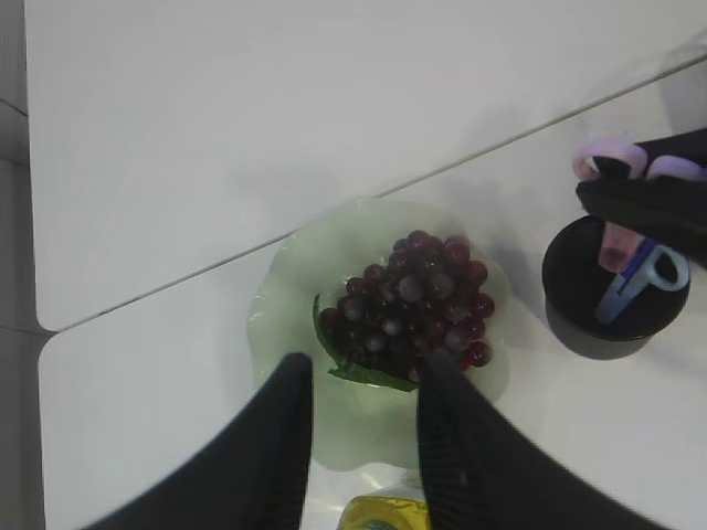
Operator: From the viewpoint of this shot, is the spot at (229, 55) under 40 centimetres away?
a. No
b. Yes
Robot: a. No
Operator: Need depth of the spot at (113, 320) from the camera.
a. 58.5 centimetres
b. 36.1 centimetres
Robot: a. 58.5 centimetres
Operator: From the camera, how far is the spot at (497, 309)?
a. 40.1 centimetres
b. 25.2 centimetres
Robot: a. 40.1 centimetres
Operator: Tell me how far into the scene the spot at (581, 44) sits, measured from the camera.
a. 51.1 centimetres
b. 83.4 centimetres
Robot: a. 51.1 centimetres
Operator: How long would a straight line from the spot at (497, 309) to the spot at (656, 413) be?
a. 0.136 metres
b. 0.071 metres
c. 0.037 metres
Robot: a. 0.136 metres
